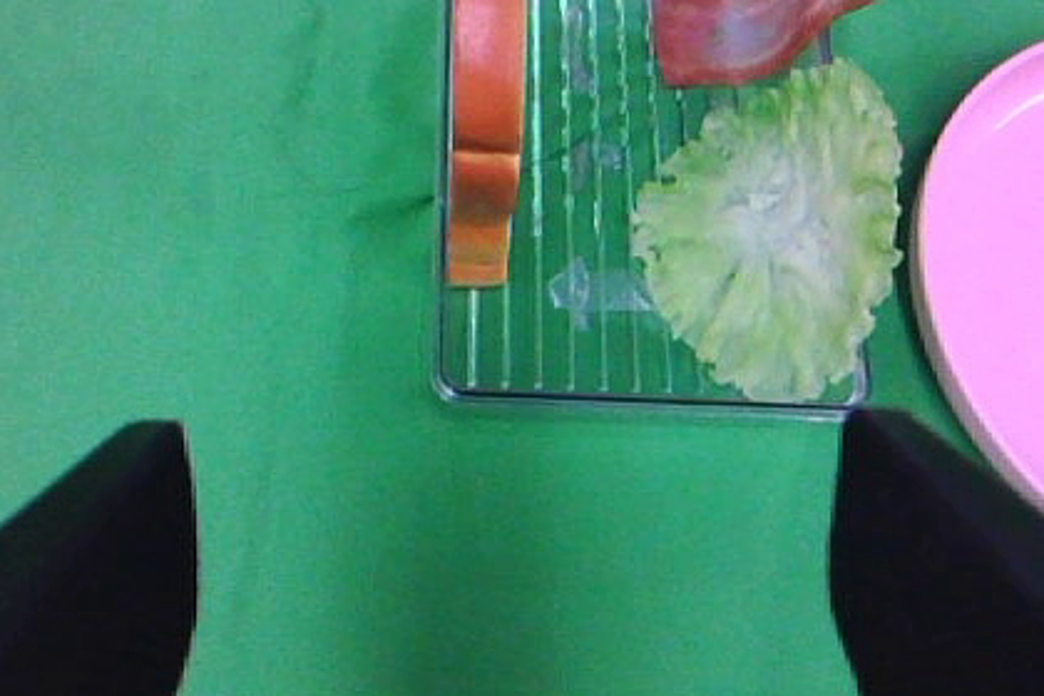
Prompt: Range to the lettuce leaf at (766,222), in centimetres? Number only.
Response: 42.7

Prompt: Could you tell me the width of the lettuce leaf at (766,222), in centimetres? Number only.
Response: 9.9

